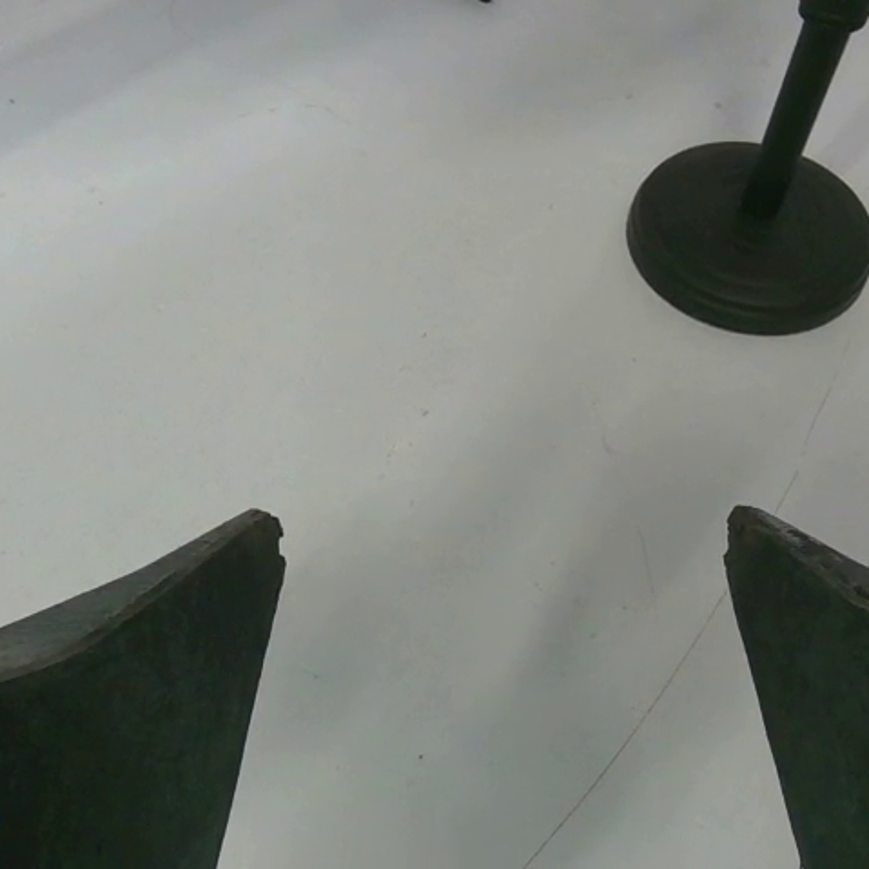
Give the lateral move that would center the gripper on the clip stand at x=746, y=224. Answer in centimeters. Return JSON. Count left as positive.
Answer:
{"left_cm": -10.7}
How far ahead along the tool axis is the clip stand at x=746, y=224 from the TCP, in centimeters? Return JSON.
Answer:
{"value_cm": 21.0}
